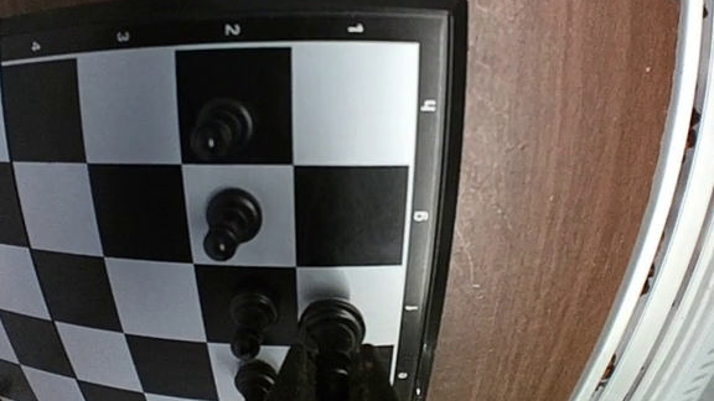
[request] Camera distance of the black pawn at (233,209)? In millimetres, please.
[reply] 108 millimetres.
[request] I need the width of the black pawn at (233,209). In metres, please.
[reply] 0.015 metres.
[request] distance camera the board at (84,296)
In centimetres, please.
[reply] 12.3 centimetres.
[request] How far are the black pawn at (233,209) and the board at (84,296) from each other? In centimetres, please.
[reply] 7.2 centimetres.
